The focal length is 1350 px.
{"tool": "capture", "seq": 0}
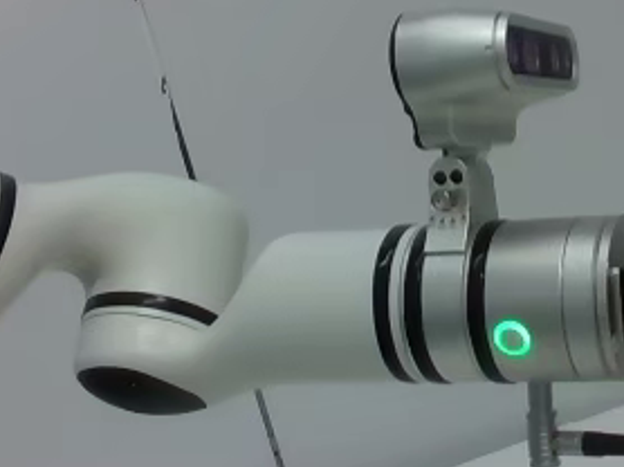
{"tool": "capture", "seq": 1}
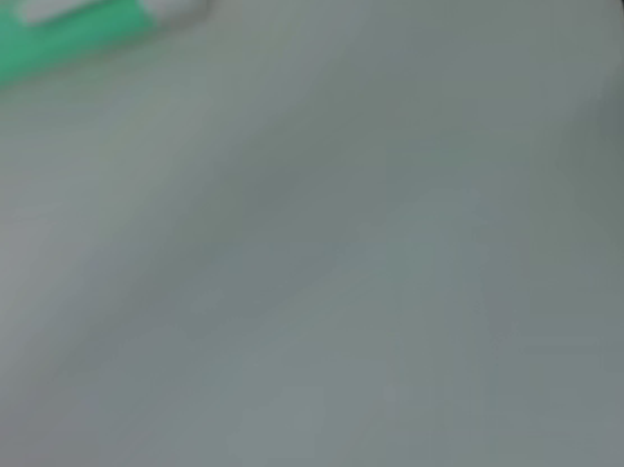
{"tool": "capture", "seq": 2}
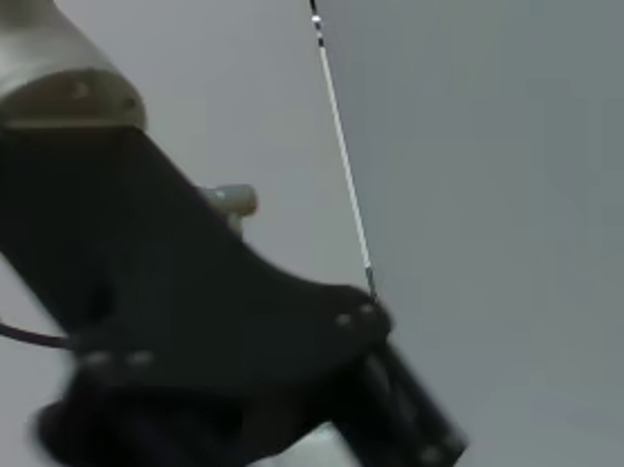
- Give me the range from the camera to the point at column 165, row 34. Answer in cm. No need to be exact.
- Approximately 99 centimetres.
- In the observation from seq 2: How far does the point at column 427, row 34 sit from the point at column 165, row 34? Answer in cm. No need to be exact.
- It's about 20 centimetres.
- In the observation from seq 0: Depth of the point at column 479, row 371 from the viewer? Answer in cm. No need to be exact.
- About 49 centimetres from the camera.
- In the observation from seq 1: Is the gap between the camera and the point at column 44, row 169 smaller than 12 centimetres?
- no
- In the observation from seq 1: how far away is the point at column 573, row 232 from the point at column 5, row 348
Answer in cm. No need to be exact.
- Estimated: 11 centimetres.
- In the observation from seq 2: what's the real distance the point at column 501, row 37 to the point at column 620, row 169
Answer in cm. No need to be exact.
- Straight line: 13 centimetres.
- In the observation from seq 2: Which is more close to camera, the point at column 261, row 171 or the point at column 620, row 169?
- I'd say the point at column 620, row 169.
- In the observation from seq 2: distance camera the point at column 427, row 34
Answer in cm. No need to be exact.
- The depth is 93 centimetres.
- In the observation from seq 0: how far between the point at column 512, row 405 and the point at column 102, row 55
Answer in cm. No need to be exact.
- I'd say 35 centimetres.
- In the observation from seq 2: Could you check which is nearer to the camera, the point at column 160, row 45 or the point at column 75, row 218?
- That's the point at column 75, row 218.
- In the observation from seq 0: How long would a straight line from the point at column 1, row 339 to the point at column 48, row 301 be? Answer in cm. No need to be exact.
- The distance is about 3 centimetres.
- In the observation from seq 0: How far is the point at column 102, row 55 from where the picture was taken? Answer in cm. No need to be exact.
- Roughly 84 centimetres from the viewpoint.
